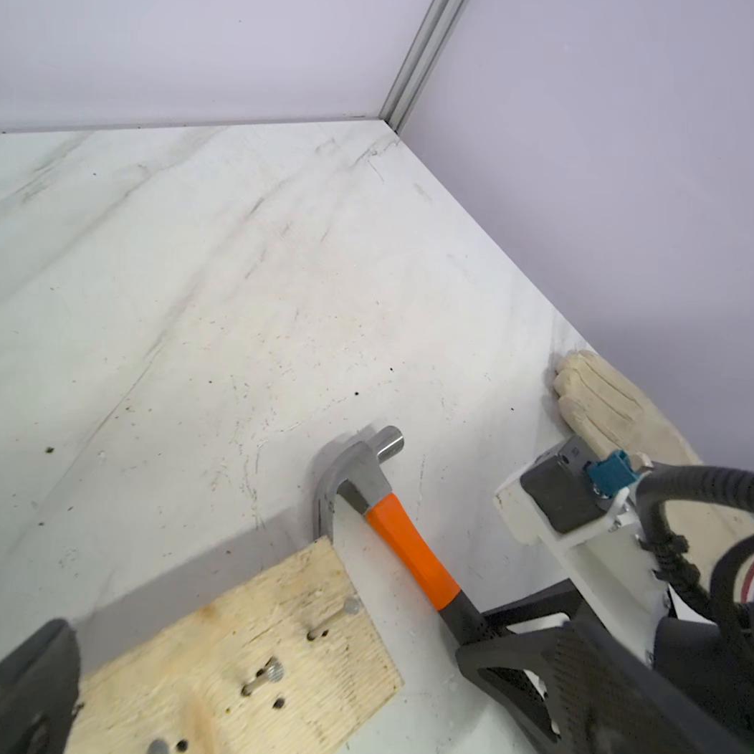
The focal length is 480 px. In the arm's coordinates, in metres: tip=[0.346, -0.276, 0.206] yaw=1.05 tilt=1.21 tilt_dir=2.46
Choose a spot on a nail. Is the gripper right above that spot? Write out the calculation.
Nail: pixel (353, 602)
Going straight down, the gripper lands at: (186, 735)
Gap right in the picture ≈ 0.078 m
Gap up in the picture ≈ 0.057 m
Picture right, in the arm's axes = (cos(yaw), sin(yaw)) = (cos(1.05), sin(1.05)) = (0.498, 0.867)
Picture up, in the arm's axes = (-sin(yaw), cos(yaw)) = (-0.867, 0.498)
Move = gap right × picture right + gap up × picture up = 0.078 × (0.498, 0.867) + 0.057 × (-0.867, 0.498) = (-0.011, 0.096) m
New position = tip + move = (0.346, -0.276) + (-0.011, 0.096) = (0.335, -0.180) m
Distance to move = √((-0.011)² + 0.096²) = 0.097 m
Lined up (within 0.02 m)? 0.097 ≥ 0.02, so no
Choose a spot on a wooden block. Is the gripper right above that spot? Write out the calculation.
Wooden block: pixel (167, 694)
Going straight down, the gripper lands at: (186, 735)
Gap right in the picture ≈ -0.011 m
Gap up in the picture ≈ 0.012 m
Picture right, in the arm's axes = (cos(yaw), sin(yaw)) = (cos(1.05), sin(1.05)) = (0.498, 0.867)
Picture up, in the arm's axes = (-sin(yaw), cos(yaw)) = (-0.867, 0.498)
Move = gap right × picture right + gap up × picture up = -0.011 × (0.498, 0.867) + 0.012 × (-0.867, 0.498) = (-0.016, -0.004) m
New position = tip + move = (0.346, -0.276) + (-0.016, -0.004) = (0.330, -0.280) m
Distance to move = √((-0.016)² + (-0.004)²) = 0.016 m
Lined up (within 0.02 m)? 0.016 < 0.02, so yes
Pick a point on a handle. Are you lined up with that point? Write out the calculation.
Handle: pixel (387, 515)
Going straight down, the gripper lands at: (186, 735)
Gap right in the picture ≈ 0.114 m
Gap up in the picture ≈ 0.119 m
Picture right, in the arm's axes = (cos(yaw), sin(yaw)) = (cos(1.05), sin(1.05)) = (0.498, 0.867)
Picture up, in the arm's axes = (-sin(yaw), cos(yaw)) = (-0.867, 0.498)
Move = gap right × picture right + gap up × picture up = 0.114 × (0.498, 0.867) + 0.119 × (-0.867, 0.498) = (-0.046, 0.158) m
New position = tip + move = (0.346, -0.276) + (-0.046, 0.158) = (0.300, -0.118) m
Distance to move = √((-0.046)² + 0.158²) = 0.165 m
Lined up (within 0.02 m)? 0.165 ≥ 0.02, so no
